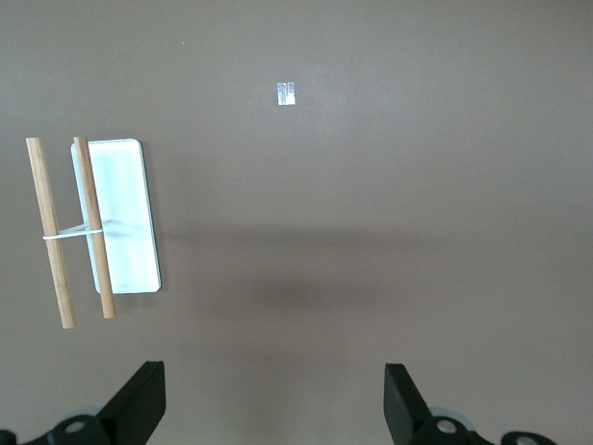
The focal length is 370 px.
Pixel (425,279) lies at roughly 569 mm from the camera.
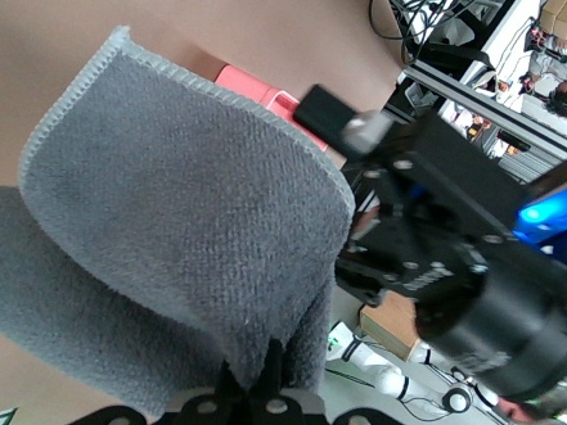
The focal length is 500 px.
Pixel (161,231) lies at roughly 159 mm from the camera.
